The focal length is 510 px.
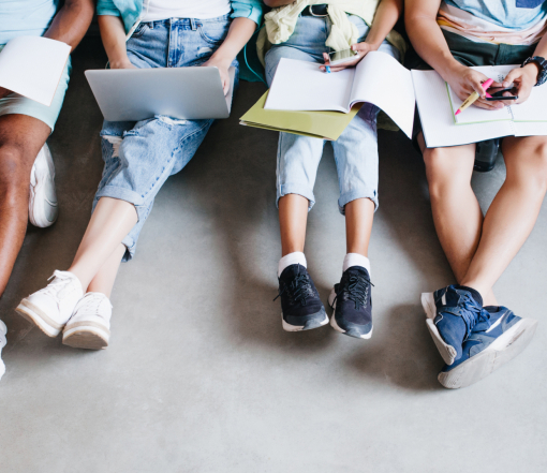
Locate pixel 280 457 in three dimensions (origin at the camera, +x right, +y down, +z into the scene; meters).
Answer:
(0.02, 0.53, 1.21)

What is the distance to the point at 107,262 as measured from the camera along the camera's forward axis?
143 cm

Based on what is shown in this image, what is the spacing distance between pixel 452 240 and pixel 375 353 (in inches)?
15.9

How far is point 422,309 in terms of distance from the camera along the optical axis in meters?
1.48

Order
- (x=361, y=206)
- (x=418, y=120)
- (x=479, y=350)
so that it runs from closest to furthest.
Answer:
1. (x=479, y=350)
2. (x=361, y=206)
3. (x=418, y=120)

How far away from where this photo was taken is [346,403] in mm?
1291

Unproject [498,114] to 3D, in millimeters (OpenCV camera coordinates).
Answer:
(641, -349, 1503)

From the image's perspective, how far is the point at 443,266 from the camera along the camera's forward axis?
1.56 metres

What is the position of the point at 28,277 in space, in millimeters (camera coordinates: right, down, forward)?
(-761, 126, 1521)

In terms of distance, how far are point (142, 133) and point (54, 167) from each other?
455 millimetres

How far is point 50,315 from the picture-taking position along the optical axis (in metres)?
1.22

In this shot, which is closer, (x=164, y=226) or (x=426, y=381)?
(x=426, y=381)

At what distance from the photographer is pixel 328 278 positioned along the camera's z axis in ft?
5.03

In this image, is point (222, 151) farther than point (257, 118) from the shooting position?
Yes

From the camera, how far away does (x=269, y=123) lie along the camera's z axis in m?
1.43

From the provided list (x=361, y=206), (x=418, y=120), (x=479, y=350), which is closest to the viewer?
(x=479, y=350)

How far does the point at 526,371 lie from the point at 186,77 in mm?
1213

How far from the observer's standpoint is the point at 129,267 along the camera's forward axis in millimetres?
1546

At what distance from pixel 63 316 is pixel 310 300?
638mm

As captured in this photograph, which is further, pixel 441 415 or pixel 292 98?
pixel 292 98

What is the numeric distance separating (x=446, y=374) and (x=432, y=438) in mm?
157

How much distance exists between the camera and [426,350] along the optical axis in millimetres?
1397

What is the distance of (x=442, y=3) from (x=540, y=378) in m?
1.20
